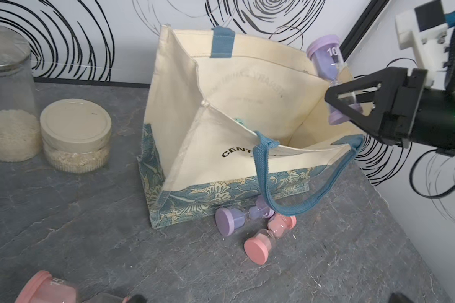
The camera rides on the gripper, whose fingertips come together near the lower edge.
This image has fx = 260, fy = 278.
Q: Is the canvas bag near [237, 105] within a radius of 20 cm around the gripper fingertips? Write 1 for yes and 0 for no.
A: 0
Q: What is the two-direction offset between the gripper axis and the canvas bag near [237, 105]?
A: left by 5.3 cm / down by 4.4 cm
